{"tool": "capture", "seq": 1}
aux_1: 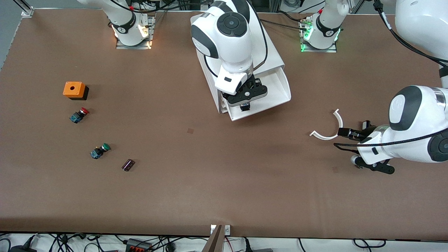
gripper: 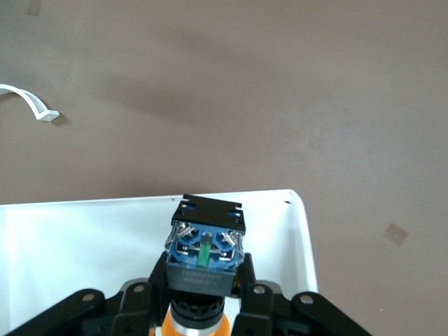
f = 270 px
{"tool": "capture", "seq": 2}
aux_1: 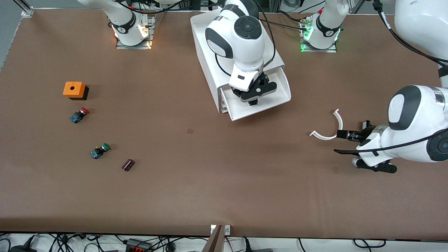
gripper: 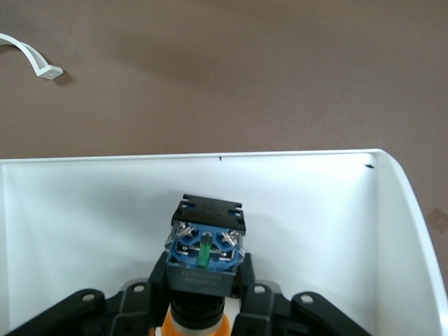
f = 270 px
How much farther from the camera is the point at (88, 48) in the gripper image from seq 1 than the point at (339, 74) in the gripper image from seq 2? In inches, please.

3.5

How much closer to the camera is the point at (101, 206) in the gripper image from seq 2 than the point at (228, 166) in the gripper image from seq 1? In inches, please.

9.4

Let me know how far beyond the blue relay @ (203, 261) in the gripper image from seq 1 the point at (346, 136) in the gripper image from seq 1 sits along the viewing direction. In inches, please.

11.0

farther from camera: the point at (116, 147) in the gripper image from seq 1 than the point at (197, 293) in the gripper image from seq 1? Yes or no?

yes

